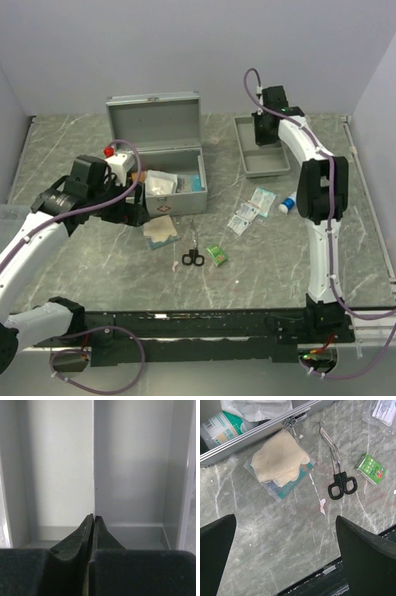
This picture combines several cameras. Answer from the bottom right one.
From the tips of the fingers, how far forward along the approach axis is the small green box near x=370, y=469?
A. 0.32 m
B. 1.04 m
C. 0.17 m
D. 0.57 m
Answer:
C.
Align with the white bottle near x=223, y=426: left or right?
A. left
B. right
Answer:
A.
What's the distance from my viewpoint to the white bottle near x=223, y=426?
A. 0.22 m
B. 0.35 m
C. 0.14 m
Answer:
A.
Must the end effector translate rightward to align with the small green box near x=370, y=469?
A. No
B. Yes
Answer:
B.
